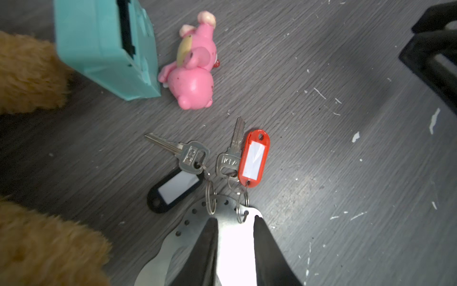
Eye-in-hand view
### Is the red tag more than 10 mm in width? Answer yes or no.
yes

### Which is true of the teal box seen at (105, 41) compared with the metal key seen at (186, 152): it is farther from the camera, or it is closer to the camera?
closer

### which direction in depth does the teal box seen at (105, 41) travel to get to the red tag: farther from the camera or closer to it?
farther

### Horizontal direction for moving the metal key to the teal box seen at (105, 41)? (left/right)
left

